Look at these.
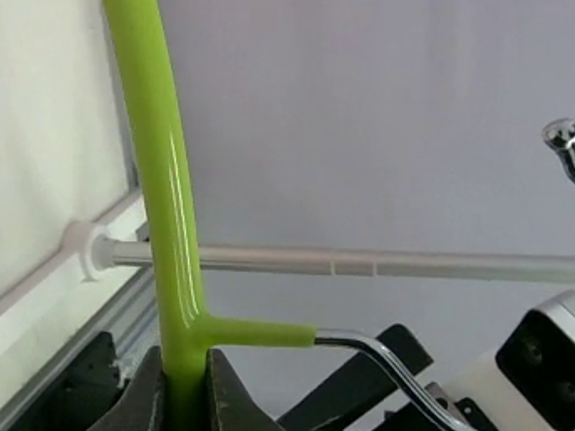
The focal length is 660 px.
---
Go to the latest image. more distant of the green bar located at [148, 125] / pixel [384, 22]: pixel [384, 22]
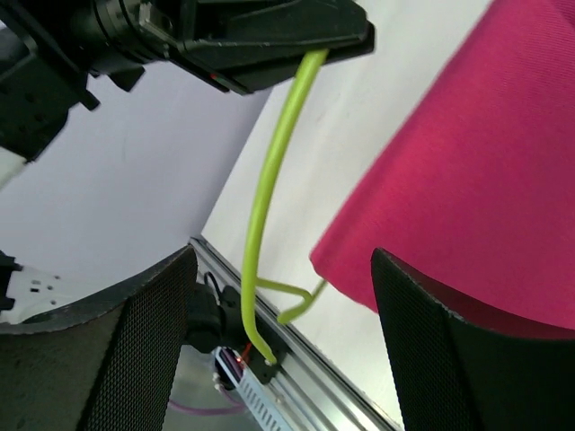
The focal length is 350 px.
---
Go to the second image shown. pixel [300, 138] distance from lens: 64.1 cm
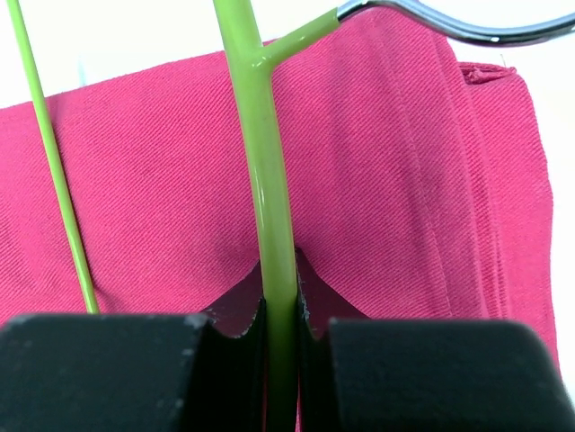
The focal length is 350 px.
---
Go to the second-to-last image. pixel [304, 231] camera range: 56.1 cm
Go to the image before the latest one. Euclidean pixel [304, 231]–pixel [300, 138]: 18.3 cm
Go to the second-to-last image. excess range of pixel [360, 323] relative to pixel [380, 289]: 30.2 cm
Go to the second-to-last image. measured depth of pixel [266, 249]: 61.1 cm
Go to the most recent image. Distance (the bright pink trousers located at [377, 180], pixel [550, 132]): 9.3 cm
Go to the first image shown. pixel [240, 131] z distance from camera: 79.5 cm
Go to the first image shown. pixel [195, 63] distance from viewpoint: 77.1 cm
